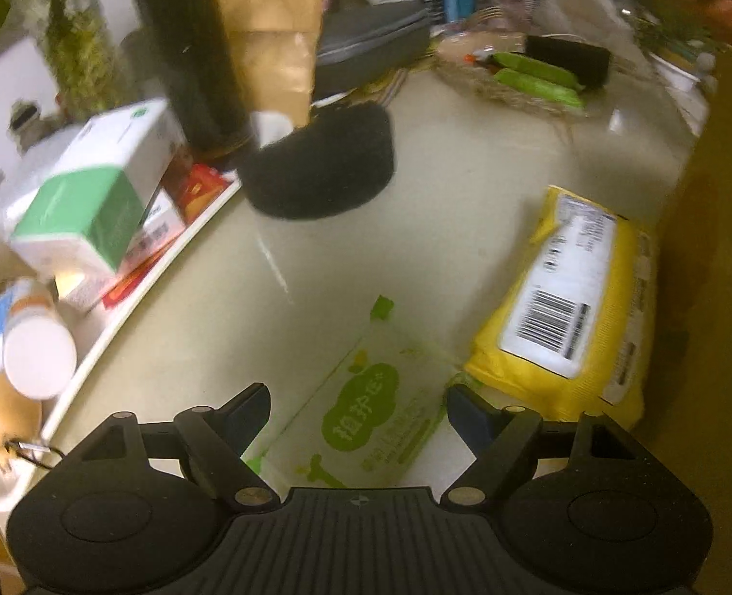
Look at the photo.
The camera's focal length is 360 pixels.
Prompt: How far is the yellow wipes pack at (571, 304) from the spot at (440, 135)? (in m) Reply in plain English.
Response: Around 0.220 meters, point to point.

Prompt: The yellow wipes pack at (571, 304) or the black half-round foam sponge at (321, 166), farther from camera? Reply in plain English.
Response: The black half-round foam sponge is further away.

Prompt: how far apart the spot at (83, 111) and the black half-round foam sponge at (321, 166)
(in m) Reply in plain English.
Response: Straight line: 0.267 meters.

Prompt: How far away does the spot at (534, 419) sit from the point where this was shot? (in m) Reply in plain English.
Response: Roughly 0.090 meters.

Prompt: How far does the spot at (99, 513) sit from the spot at (287, 481)? (in m) Reply in plain English.
Response: Roughly 0.119 meters.

